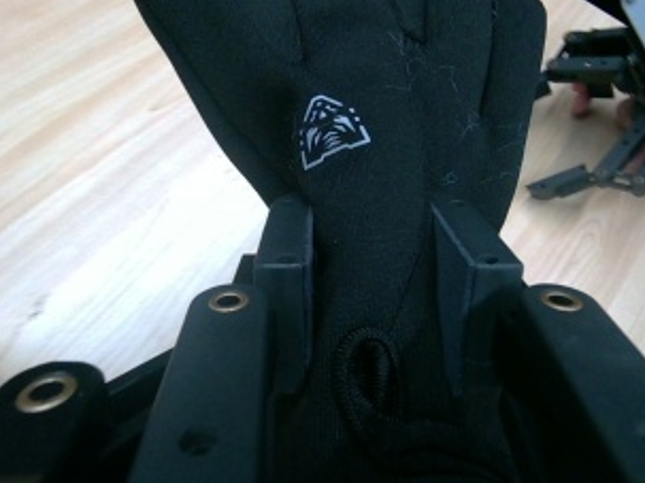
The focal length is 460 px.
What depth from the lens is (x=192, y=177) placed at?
31.9cm

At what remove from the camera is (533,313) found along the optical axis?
72 mm

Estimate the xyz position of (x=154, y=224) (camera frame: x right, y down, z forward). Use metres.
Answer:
(-0.109, -0.011, 0.303)

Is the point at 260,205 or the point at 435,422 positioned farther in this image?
the point at 260,205

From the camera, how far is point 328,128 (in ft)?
0.341

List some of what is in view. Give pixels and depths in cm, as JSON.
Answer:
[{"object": "fabric", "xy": [369, 271], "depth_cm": 9.7}, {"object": "small white logo", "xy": [333, 132], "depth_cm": 10.4}]

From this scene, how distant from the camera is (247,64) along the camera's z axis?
0.110 meters

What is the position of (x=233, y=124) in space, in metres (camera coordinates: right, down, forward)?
(-0.023, -0.030, 0.118)

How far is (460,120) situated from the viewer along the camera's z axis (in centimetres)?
11.8

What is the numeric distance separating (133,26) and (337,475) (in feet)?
1.262

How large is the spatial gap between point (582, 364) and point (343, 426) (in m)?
0.045

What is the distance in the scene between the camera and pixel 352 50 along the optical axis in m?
0.111

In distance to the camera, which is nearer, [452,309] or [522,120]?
[452,309]

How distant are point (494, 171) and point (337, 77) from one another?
0.050m

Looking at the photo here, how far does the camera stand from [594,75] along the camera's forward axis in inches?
12.42

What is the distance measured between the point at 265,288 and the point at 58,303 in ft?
0.804

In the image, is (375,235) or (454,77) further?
(454,77)

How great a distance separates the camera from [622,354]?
63mm
